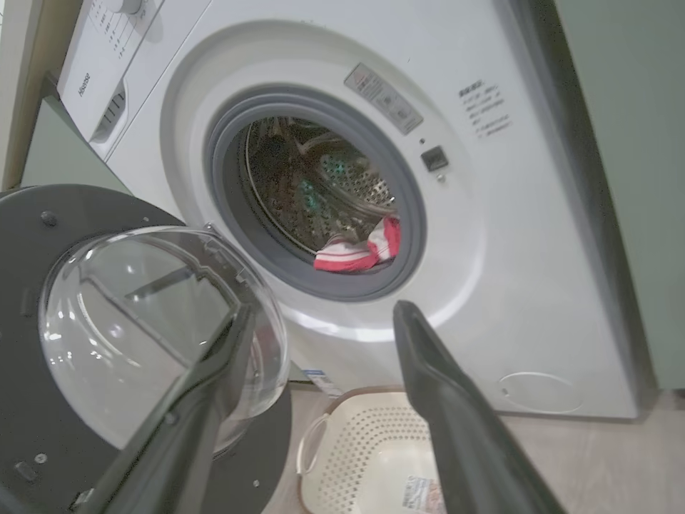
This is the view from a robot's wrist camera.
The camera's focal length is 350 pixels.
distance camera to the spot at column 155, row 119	501 millimetres.
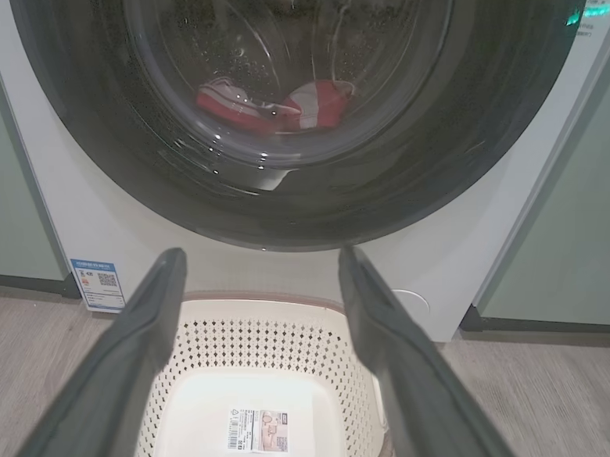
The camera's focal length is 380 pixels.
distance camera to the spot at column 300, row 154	476 millimetres.
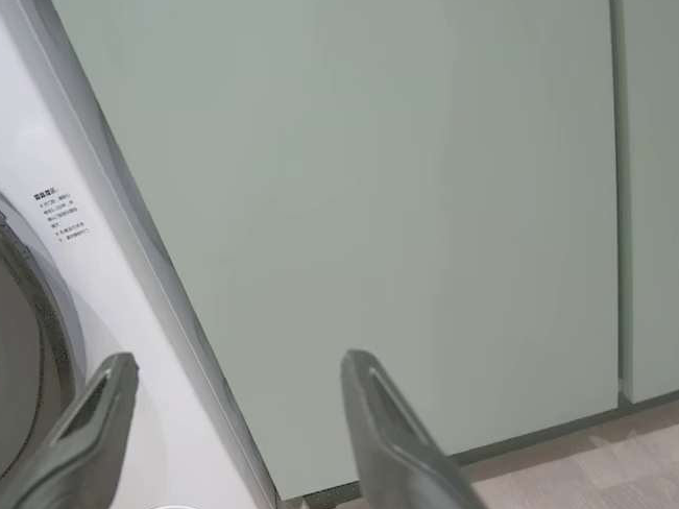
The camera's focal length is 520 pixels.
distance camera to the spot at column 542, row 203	545 millimetres.
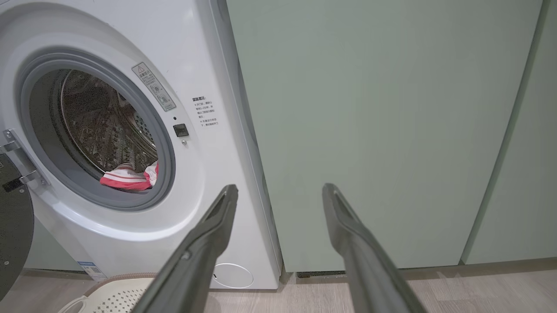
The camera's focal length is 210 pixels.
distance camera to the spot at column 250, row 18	291 millimetres.
